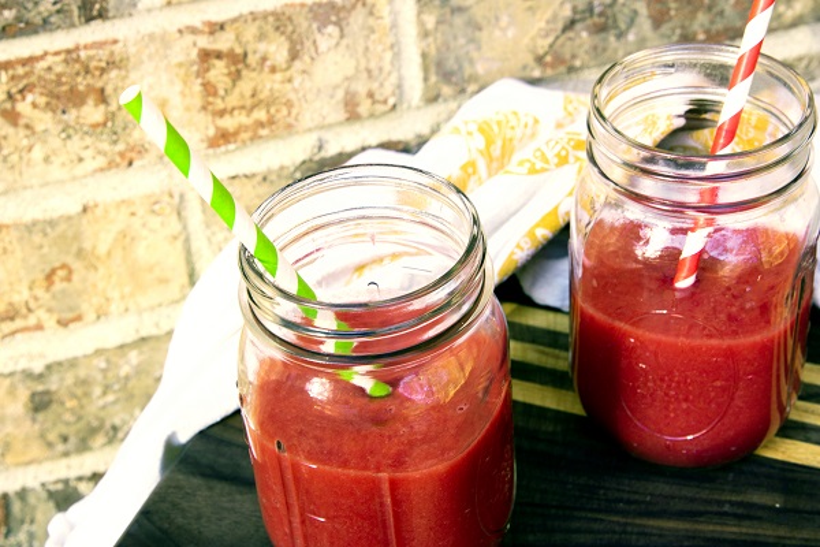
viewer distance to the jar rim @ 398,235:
0.53 metres.
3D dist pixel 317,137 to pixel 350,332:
0.24 metres.
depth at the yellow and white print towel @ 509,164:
0.66 metres.
